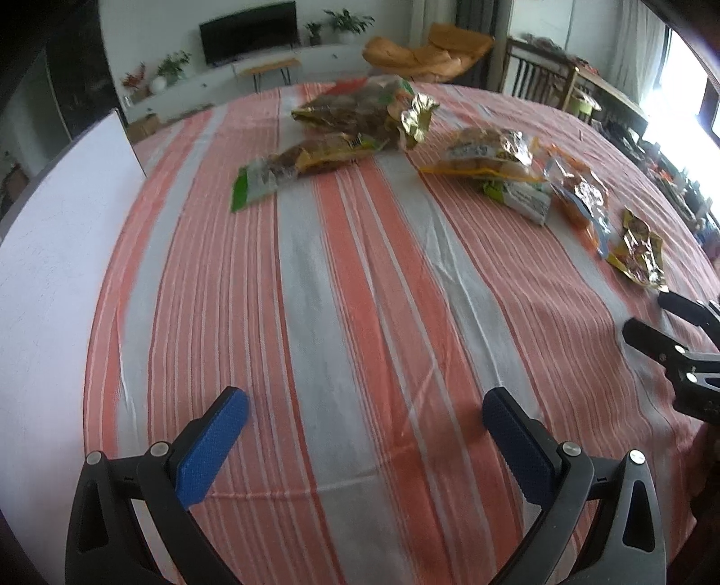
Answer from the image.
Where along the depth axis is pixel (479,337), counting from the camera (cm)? Estimated at 12.5 cm.
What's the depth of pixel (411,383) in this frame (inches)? Depth: 4.5 in.
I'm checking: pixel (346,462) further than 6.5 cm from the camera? Yes
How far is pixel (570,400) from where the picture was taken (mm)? Somewhere near 106 mm.
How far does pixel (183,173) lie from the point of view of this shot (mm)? I'd say 208 mm.
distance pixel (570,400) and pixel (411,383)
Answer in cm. I'd say 8.6 cm.
